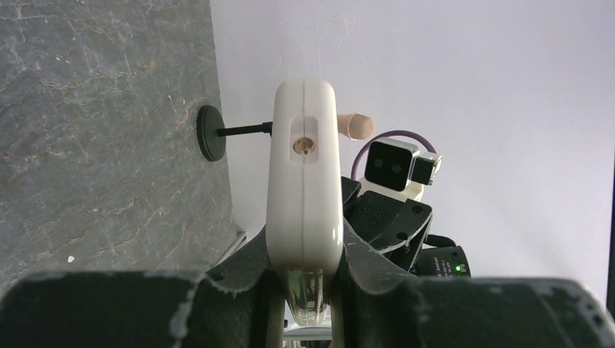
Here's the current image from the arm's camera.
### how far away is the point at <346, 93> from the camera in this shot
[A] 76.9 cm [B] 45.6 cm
[A] 76.9 cm

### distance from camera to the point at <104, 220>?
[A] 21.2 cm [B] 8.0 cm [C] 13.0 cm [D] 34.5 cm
[D] 34.5 cm

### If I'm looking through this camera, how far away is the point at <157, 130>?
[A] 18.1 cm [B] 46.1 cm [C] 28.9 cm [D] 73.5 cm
[B] 46.1 cm

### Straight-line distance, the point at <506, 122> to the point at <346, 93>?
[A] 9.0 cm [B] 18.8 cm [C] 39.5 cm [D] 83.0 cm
[C] 39.5 cm

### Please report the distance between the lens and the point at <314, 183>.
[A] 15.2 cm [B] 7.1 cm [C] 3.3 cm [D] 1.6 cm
[B] 7.1 cm

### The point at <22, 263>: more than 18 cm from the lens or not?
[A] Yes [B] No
[A] Yes

